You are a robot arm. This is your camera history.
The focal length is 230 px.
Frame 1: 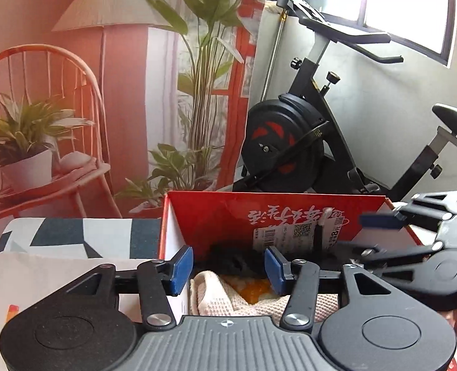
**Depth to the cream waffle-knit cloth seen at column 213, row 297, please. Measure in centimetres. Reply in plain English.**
It's about 18.8 cm away.

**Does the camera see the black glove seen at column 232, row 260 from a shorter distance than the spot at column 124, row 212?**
Yes

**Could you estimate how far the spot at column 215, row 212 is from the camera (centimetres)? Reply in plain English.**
Approximately 25.7 cm.

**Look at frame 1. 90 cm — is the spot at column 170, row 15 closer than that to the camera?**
Yes

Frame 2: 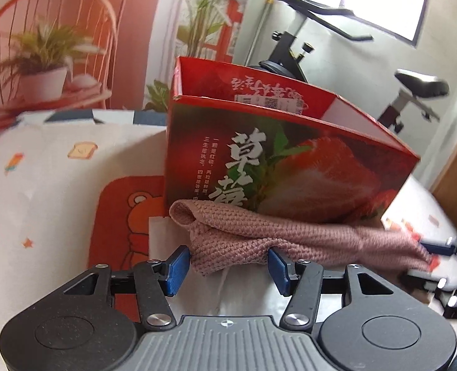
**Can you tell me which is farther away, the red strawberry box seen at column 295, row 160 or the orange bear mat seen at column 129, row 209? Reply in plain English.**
The orange bear mat lies farther out.

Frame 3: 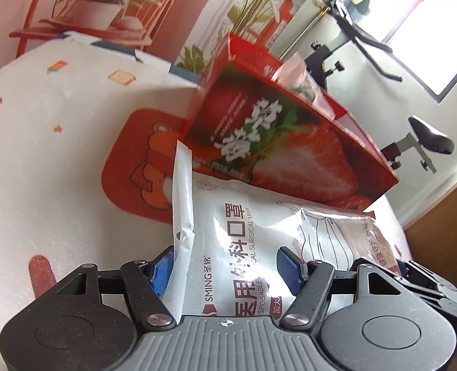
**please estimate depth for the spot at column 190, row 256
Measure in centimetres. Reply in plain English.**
Somewhere near 13.8 cm.

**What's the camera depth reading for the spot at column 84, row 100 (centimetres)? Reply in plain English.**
Around 24.4 cm.

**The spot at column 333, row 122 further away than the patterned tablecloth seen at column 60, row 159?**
Yes

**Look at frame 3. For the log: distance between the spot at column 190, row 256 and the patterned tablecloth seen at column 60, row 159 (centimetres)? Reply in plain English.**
Close to 15.8 cm.

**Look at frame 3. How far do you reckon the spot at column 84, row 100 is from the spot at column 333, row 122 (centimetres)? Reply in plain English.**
About 30.3 cm apart.

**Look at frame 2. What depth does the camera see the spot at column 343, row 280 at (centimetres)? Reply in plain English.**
It's about 8.5 cm away.

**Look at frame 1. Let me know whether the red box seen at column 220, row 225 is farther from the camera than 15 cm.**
Yes

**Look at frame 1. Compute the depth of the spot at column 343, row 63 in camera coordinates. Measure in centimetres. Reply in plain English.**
Depth: 93.5 cm.

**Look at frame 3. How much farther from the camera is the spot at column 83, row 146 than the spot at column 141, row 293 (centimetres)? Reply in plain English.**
Approximately 13.2 cm.

